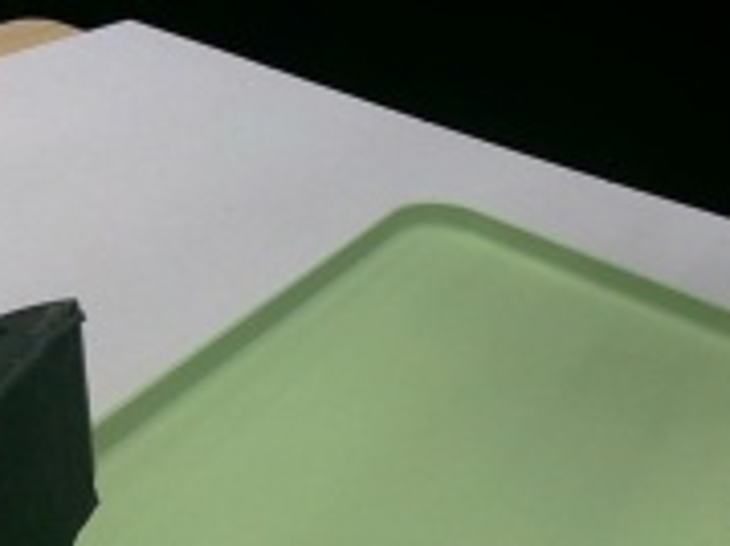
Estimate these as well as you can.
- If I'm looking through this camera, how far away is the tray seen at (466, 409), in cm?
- 35.0 cm.
